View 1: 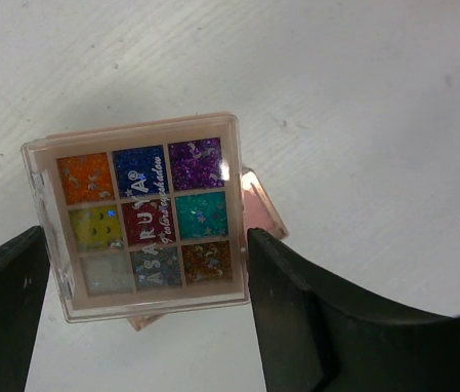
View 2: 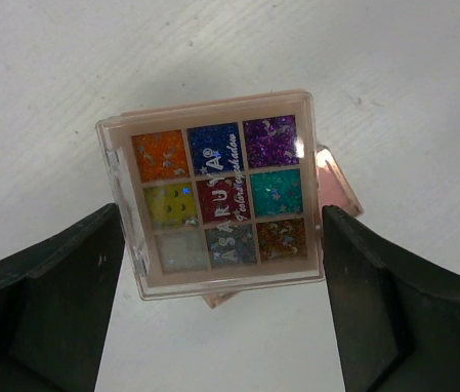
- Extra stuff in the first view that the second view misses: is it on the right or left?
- right
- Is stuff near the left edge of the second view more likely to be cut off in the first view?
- yes
